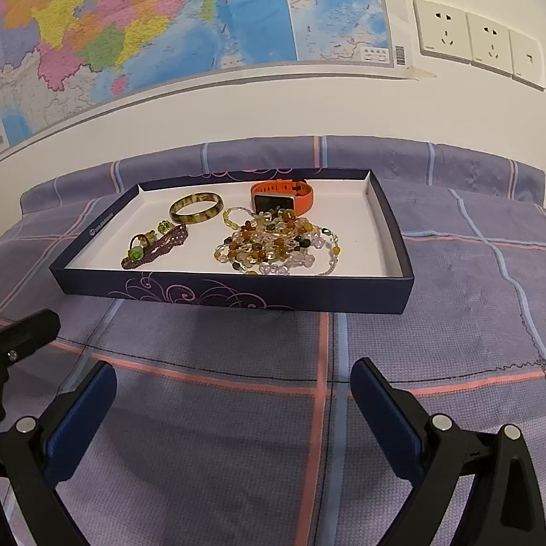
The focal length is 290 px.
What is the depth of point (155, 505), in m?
0.11
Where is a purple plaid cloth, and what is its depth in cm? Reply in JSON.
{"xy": [234, 464], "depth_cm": 12.2}
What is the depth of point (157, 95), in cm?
37.8
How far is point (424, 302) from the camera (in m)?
0.17
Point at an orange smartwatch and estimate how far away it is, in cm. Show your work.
Position in the image: (271, 195)
Endpoints: (251, 196), (313, 198)
Size in pixels = sqrt((313 - 251)^2 + (198 - 196)^2) = 62 px
True size: about 6.3 cm
Distance from the camera = focal length * true size / size in pixels = 290 * 6.3 / 62 = 29.5 cm
